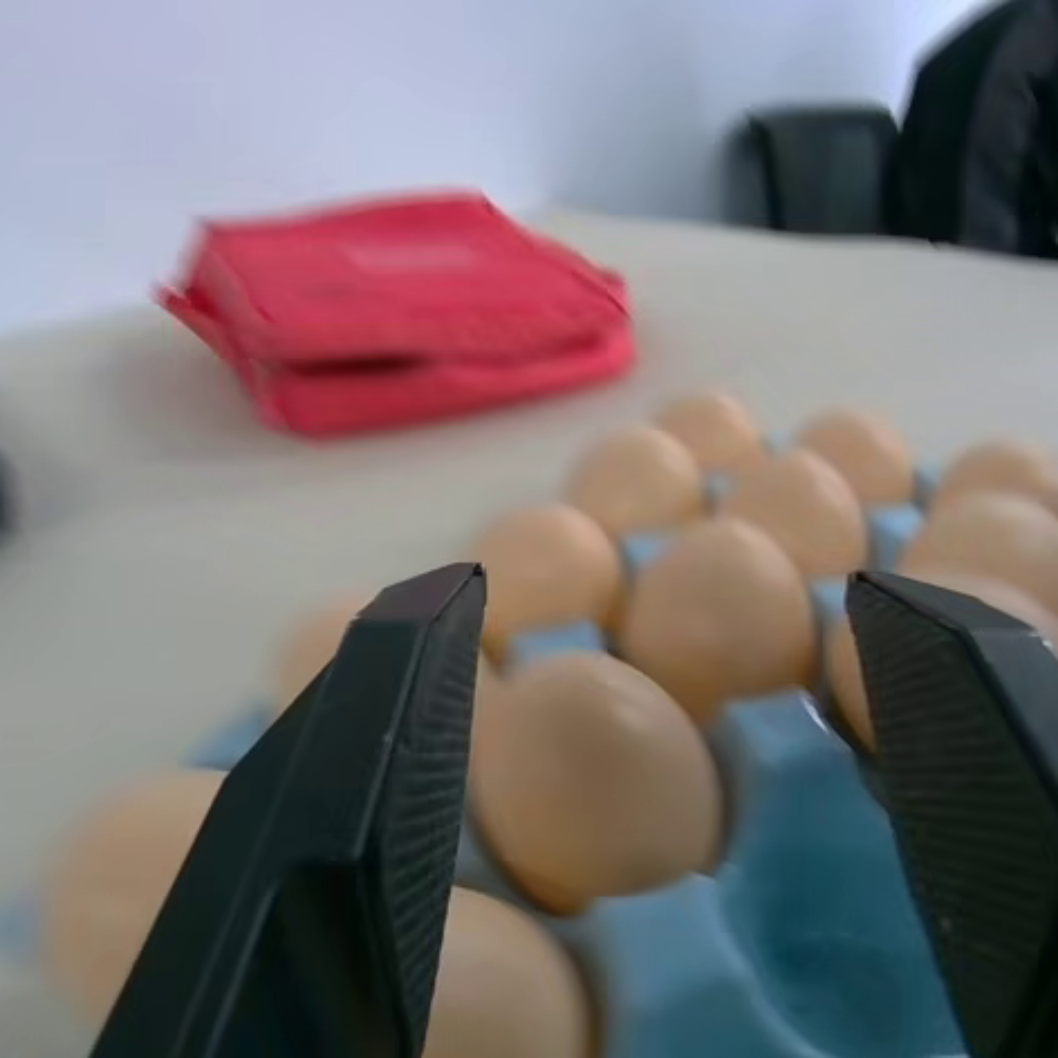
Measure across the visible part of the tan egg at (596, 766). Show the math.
Actual size ≈ 3.6 cm
Edges: (596, 655), (596, 899)
Size in pixels = 899 - 655 = 244 px
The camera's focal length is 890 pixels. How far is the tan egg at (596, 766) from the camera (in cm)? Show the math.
Distance from the camera = focal length · actual size / size in pixels = 890 · 3.6 / 244 = 13.1 cm
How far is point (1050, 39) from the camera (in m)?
1.01
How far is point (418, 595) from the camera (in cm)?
9.2
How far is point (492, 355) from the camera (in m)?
0.37
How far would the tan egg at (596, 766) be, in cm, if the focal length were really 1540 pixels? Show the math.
Distance from the camera = focal length · actual size / size in pixels = 1540 · 3.6 / 244 = 22.7 cm
